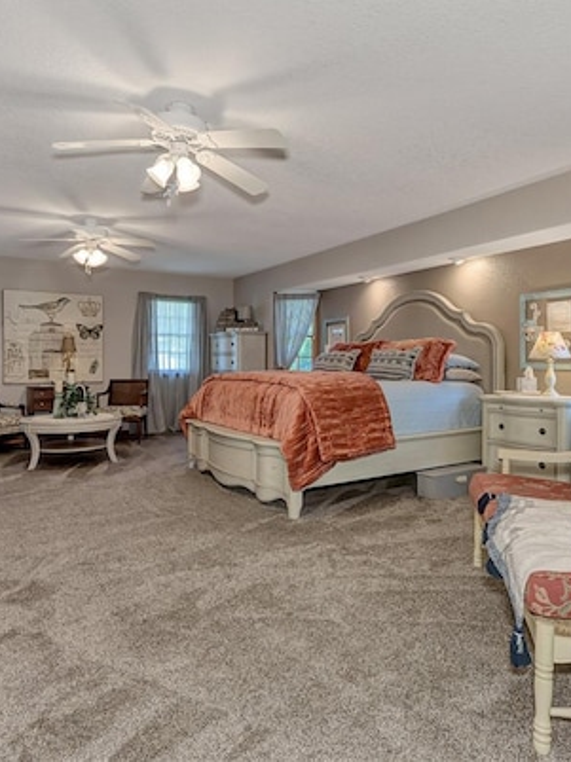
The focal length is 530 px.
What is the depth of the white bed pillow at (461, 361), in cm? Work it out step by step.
Endpoints: (446, 363), (480, 366)
Real span ≈ 32.1 cm
Span in pixels = √((480 − 446)² + (366 − 363)²) = 34 px
Distance = focal length × real span ÷ span in pixels = 530 × 32.1 ÷ 34 = 500.4 cm
